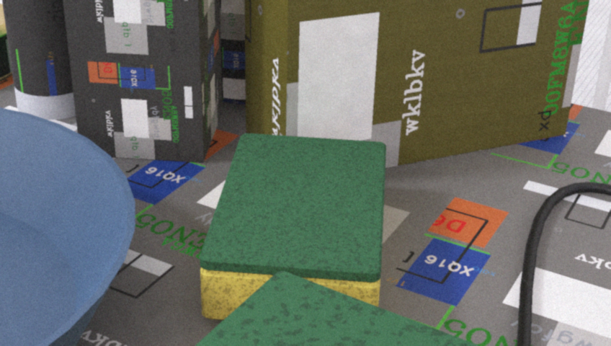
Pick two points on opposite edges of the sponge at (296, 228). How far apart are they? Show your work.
Actual size ≈ 7.2 cm
Edge pixels: (210, 225), (381, 232)
Apparent size = sqrt((381 - 210)^2 + (232 - 225)^2) = 171 px
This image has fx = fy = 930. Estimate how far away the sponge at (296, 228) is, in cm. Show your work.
Distance = focal length * actual size / apparent size = 930 * 7.2 / 171 = 39.2 cm
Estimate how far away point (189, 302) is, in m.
0.39
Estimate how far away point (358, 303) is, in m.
0.33
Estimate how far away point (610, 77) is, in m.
1.99
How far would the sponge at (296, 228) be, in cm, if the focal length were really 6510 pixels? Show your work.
Distance = focal length * actual size / apparent size = 6510 * 7.2 / 171 = 274.1 cm
